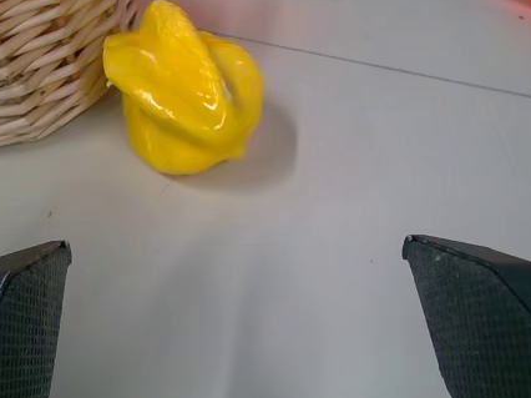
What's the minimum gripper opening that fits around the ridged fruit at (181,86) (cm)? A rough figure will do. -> 6
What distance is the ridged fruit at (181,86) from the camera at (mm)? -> 205
